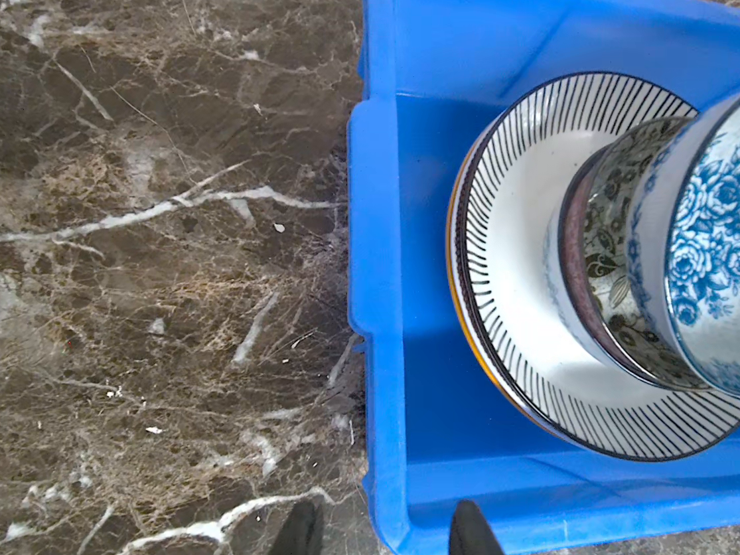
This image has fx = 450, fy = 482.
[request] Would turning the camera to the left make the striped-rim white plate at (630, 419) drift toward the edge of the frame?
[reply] Yes
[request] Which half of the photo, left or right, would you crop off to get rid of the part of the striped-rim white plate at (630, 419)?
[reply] Right
